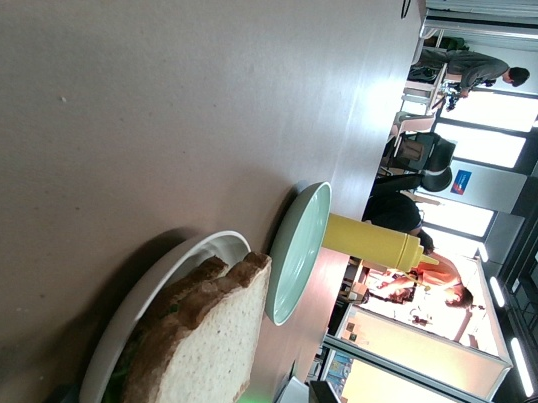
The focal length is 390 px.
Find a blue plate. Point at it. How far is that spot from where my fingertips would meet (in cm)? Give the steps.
Where the fingertips would meet: at (196, 390), depth ≈ 16.4 cm
Blue plate: at (305, 234), depth ≈ 56.7 cm
Ahead = object depth - fingertip depth = 56.7 - 16.4 = 40.3 cm
Right of the fingertips ≈ 13.4 cm
Down from the fingertips ≈ -7.7 cm
Total distance = sqrt(ahead^2 + right^2 + down^2) = sqrt(40.3^2 + 13.4^2 + (-7.7)^2) = 43.2 cm
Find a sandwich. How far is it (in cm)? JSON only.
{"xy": [185, 362], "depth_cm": 20.0}
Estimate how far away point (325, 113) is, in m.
0.50
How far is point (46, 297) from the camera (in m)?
0.17
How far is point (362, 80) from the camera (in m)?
0.64
